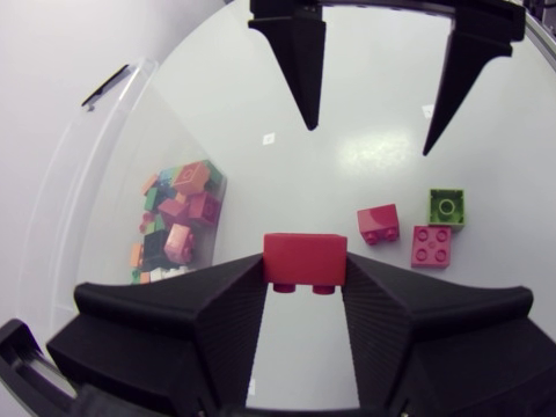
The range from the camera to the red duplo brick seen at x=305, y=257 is 0.101 m.
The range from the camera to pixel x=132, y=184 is 0.184 m.
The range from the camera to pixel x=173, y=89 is 0.519 m.
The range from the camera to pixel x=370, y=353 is 0.062 m.
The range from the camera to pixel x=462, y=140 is 0.210 m.
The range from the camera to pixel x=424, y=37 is 0.277 m.
